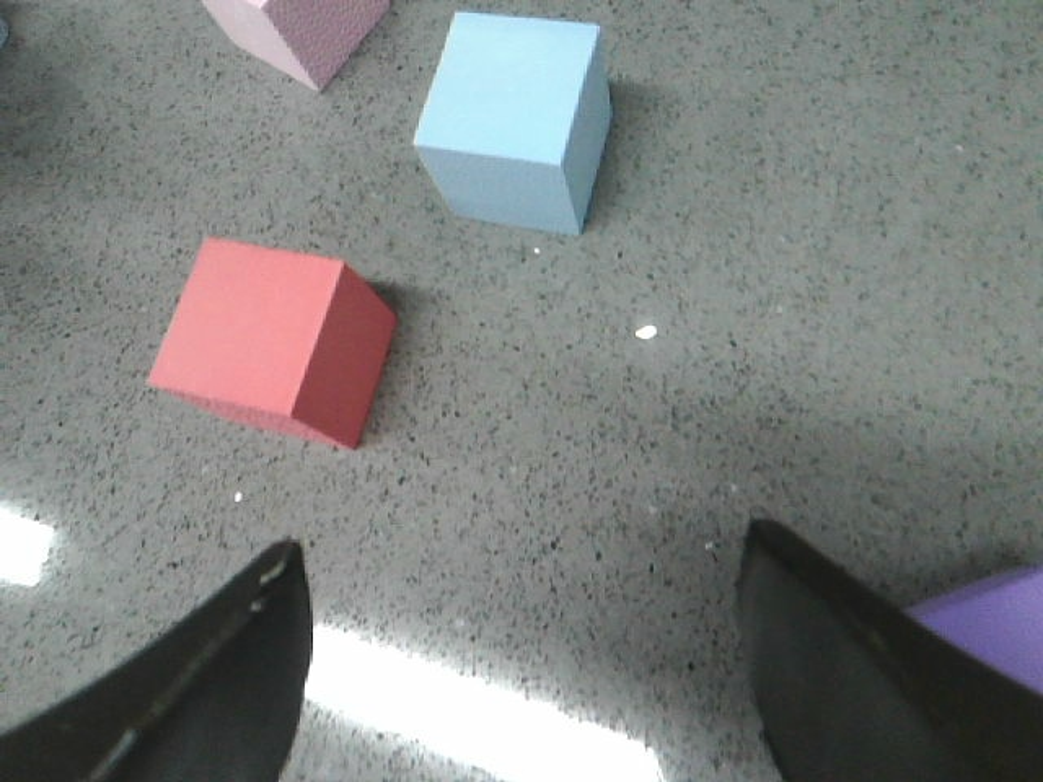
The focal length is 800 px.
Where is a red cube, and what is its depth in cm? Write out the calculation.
Position in the image: (274, 341)
Edge pixels: (177, 308), (382, 367)
Apparent size = sqrt((382 - 177)**2 + (367 - 308)**2) = 213 px
True size ~ 8.2 cm
Depth = focal length * true size / apparent size = 800 * 8.2 / 213 = 30.8 cm
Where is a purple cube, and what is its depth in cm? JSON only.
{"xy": [986, 626], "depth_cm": 22.2}
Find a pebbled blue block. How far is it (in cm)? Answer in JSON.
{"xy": [517, 119], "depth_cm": 29.7}
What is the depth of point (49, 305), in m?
0.390
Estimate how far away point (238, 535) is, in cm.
33.7
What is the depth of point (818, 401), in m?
0.308
